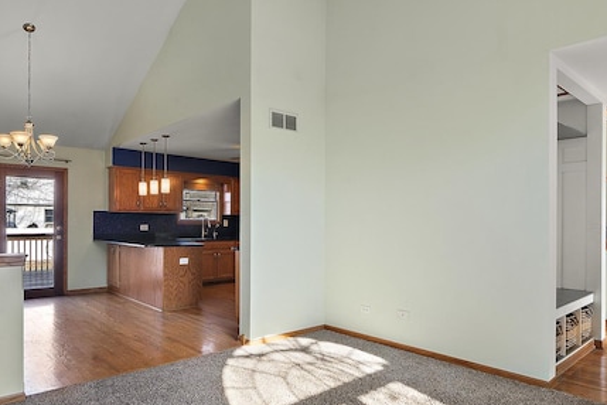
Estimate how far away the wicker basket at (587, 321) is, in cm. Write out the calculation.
Opposite edges: (586, 305), (586, 340)
Physical size: about 33.6 cm
Size in the image = 340 - 305 = 35 px
Focal length: about 430 px
Depth = focal length * physical size / size in the image = 430 * 33.6 / 35 = 412.8 cm
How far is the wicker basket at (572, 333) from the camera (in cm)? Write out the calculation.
Opposite edges: (572, 312), (573, 348)
Physical size: about 31.4 cm
Size in the image = sqrt((573 - 572)^2 + (348 - 312)^2) = 36 px
Depth = focal length * physical size / size in the image = 430 * 31.4 / 36 = 375.1 cm
